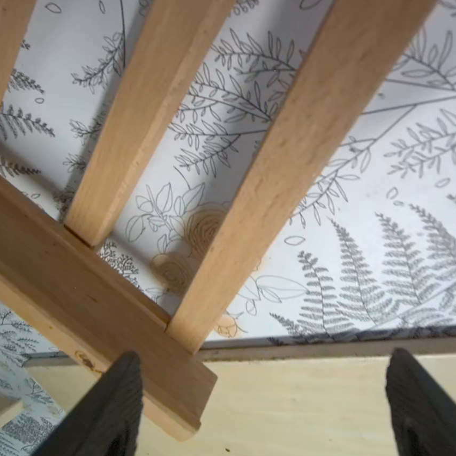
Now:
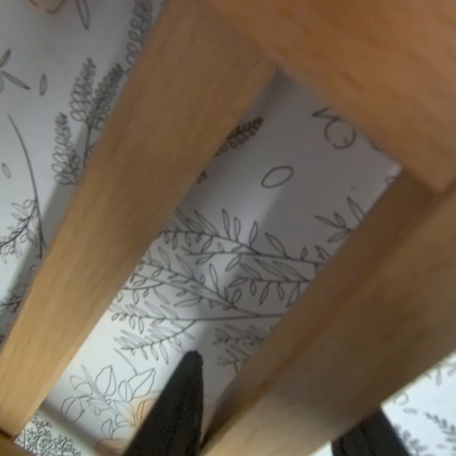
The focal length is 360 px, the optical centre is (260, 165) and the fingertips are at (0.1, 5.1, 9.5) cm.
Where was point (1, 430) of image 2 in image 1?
[83, 239]
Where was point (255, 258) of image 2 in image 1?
[290, 73]
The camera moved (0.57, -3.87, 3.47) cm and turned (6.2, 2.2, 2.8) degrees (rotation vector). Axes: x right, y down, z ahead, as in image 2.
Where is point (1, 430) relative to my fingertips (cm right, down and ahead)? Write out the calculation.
Same point in image 1: (83, 239)
Lens distortion: small
Without the rotation = (83, 239) rotated by (-6.2, -2.2, -2.8) degrees = (65, 292)
Shift in y = 292 - 430 = -138 px
Pixels from centre = 292 - 165 = 127 px
Depth = (focal length × move down - pixels from centre × move ahead) / shift = (360 × (-3.87) - 127 × 3.47) / (-138) = (-1393.2 - 440.69) / (-138) = -1833.89 / (-138) = 13.3 cm
Right of the camera ≈ -9.6 cm
Down from the camera ≈ 9.2 cm
From the fingertips = (right, down, depth) - fingertips = (-9.6, 9.2, 13.3) - (0.1, 5.1, 9.5) = (-9.7, 4.1, 3.8) cm
Between the fingers? no
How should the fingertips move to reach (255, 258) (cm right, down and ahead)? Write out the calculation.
Same point in image 1: (290, 73)
Lens distortion: small, but non-square pixels can throw off triangulation
Depth by eye ≈ 9.2 cm
Right of the camera ≈ -0.1 cm
Down from the camera ≈ 2.2 cm
From the fingertips = (right, down, depth) - fingertips = (-0.1, 2.2, 9.2) - (0.1, 5.1, 9.5) = (-0.2, -2.9, -0.3) cm
Between the fingers? no
